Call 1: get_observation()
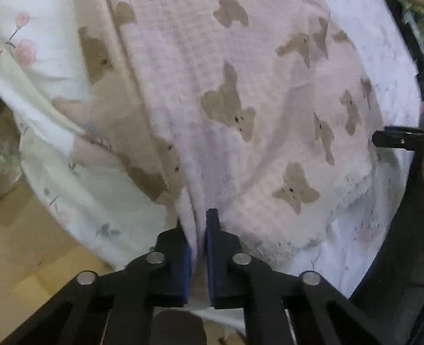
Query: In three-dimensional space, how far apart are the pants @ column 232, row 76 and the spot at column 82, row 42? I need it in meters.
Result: Somewhere around 0.108 m.
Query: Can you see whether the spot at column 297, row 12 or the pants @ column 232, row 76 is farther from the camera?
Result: The spot at column 297, row 12, by depth.
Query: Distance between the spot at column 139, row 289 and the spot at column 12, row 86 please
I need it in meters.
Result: 0.169 m
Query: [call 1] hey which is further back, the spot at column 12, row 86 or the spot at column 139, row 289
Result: I'd go with the spot at column 12, row 86.
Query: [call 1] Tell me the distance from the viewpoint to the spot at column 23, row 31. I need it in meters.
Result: It's about 0.096 m away.
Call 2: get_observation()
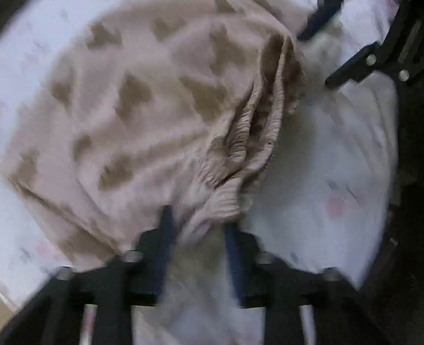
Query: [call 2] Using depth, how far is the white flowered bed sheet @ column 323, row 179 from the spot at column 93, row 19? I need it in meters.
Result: Close to 0.312 m.
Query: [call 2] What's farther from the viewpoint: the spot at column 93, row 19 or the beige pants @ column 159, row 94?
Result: My answer is the spot at column 93, row 19.
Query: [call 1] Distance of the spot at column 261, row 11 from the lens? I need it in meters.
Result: Depth: 0.165 m.
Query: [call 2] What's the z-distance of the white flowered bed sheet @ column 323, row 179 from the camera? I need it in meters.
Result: The depth is 0.170 m.
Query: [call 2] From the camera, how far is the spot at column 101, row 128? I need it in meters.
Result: Looks like 0.163 m.
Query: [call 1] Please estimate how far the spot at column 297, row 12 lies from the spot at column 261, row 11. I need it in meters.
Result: It's about 0.061 m.
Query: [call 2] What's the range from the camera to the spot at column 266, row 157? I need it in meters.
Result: 0.127 m from the camera.
